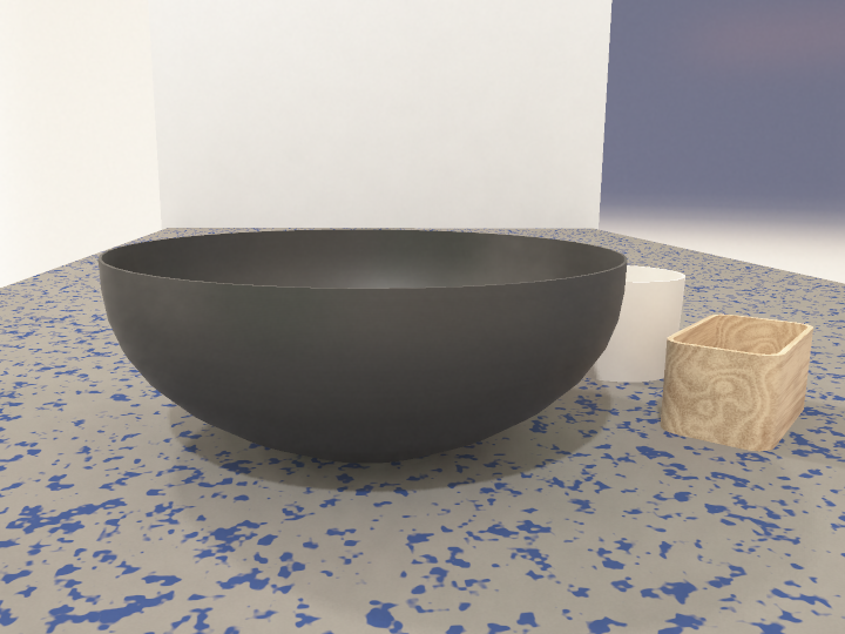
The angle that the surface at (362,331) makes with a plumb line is 7 degrees.
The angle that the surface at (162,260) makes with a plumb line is 2 degrees.
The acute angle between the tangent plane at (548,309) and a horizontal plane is 89 degrees.
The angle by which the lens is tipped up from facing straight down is 79 degrees.
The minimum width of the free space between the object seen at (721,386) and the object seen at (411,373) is 3.2 cm.
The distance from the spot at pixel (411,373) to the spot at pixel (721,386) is 16.0 cm.
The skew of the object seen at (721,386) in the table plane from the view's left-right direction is 53 degrees.
